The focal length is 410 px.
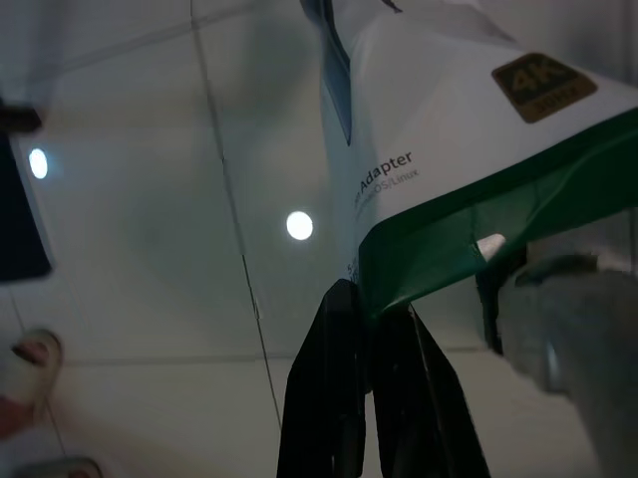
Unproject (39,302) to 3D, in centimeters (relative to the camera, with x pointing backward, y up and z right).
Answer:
(-91.2, -15.0, -64.9)

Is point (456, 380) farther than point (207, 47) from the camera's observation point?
No

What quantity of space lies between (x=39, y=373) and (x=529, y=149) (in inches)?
43.48

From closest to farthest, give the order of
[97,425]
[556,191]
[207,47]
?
1. [556,191]
2. [207,47]
3. [97,425]

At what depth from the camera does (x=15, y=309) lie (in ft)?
3.06

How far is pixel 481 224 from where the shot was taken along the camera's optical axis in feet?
0.24

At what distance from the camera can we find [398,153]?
0.09m

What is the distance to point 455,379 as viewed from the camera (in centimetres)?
7.2

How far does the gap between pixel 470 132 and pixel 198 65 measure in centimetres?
69.2

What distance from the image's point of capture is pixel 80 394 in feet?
3.08

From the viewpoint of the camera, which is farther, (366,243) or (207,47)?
(207,47)

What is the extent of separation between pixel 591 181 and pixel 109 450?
45.57 inches

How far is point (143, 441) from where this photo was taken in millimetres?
924

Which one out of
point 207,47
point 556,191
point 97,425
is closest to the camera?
point 556,191

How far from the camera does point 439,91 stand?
0.322 ft

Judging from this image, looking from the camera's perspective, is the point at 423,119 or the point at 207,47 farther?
the point at 207,47

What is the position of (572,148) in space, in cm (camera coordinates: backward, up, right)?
(-7.3, 1.6, 4.4)

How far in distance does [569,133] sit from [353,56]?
0.08m

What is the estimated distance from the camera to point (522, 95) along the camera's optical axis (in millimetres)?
86

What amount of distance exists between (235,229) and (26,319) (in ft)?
1.96

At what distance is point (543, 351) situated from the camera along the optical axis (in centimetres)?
29.7

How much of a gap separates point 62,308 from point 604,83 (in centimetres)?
106.1

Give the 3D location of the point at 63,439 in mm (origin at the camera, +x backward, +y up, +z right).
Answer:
(-972, -492, -634)
